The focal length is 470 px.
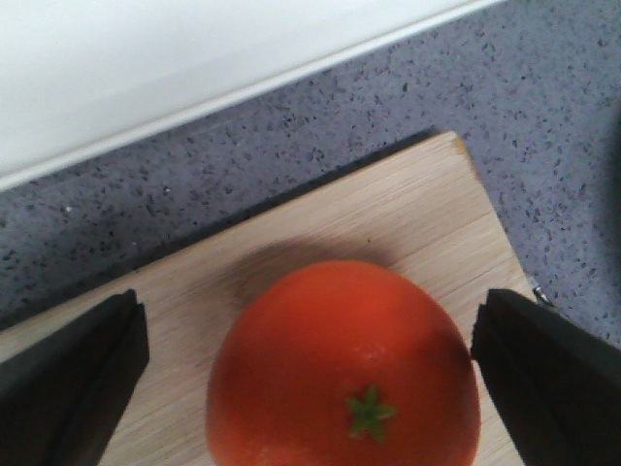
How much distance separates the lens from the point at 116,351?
8.7cm

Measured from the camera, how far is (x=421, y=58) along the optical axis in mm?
199

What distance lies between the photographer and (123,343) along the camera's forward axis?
89 millimetres

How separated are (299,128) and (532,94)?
107mm

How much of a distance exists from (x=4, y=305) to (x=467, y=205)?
16.1 centimetres

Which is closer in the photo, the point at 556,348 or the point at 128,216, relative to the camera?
the point at 556,348

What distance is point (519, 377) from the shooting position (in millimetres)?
84

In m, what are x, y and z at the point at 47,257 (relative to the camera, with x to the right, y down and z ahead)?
(-0.087, 0.015, 0.157)

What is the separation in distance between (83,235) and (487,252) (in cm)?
14.3

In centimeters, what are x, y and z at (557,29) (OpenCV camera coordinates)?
(11.1, -8.2, 21.7)

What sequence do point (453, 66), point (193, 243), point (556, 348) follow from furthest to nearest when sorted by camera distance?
point (453, 66), point (193, 243), point (556, 348)

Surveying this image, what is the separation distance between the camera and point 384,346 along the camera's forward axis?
0.104 metres

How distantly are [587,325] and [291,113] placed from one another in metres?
0.152

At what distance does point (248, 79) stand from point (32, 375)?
0.131 meters

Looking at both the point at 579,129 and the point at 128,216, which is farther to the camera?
the point at 579,129

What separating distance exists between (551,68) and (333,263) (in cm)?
15.2

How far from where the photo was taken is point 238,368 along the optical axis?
4.38 inches

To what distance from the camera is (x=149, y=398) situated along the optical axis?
0.147 metres

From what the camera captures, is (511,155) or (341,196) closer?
(341,196)

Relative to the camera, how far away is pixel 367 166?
17.1 centimetres

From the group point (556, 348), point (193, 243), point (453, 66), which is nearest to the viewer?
point (556, 348)

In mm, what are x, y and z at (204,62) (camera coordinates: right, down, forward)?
(-39, -54, 174)

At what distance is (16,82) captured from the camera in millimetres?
161
